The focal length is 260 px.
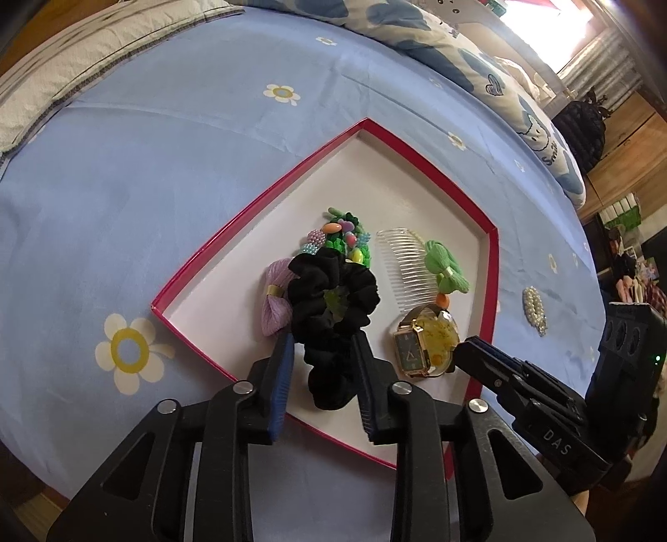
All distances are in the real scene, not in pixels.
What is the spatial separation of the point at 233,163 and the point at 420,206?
0.636 ft

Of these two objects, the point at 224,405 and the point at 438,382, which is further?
the point at 438,382

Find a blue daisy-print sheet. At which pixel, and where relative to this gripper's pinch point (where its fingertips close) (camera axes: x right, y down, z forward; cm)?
[146,167], offset (-14.3, -12.2, 3.1)

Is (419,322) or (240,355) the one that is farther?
(419,322)

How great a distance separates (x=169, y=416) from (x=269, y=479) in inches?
3.63

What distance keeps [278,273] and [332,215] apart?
0.261 feet

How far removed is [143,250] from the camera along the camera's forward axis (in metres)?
0.139

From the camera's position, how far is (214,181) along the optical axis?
0.587 ft

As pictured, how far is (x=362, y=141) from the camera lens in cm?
26.5

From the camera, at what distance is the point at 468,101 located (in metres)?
0.558

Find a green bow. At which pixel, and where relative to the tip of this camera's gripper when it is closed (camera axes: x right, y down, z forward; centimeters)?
(446, 267), offset (9.8, -4.0, 5.5)

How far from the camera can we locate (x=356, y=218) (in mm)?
197

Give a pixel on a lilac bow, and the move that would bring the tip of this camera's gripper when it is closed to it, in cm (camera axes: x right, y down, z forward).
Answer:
(275, 302), offset (-2.5, -1.9, 0.9)

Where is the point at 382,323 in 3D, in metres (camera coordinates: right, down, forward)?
(0.045, 0.036, 0.183)

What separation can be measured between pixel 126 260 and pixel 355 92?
1.207 feet

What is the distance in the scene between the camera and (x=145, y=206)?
0.493ft

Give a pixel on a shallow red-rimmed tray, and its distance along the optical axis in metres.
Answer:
(493, 267), 0.237 metres

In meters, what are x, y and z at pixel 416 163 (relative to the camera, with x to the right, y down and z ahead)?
(0.112, -0.132, 0.270)

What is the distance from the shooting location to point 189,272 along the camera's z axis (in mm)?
127

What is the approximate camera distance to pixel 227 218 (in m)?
0.171

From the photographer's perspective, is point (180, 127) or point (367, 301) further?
point (180, 127)

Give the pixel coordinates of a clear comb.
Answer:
(402,263)

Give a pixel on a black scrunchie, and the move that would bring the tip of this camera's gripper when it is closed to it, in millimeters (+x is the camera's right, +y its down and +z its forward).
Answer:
(334,300), offset (7, -20, 17)
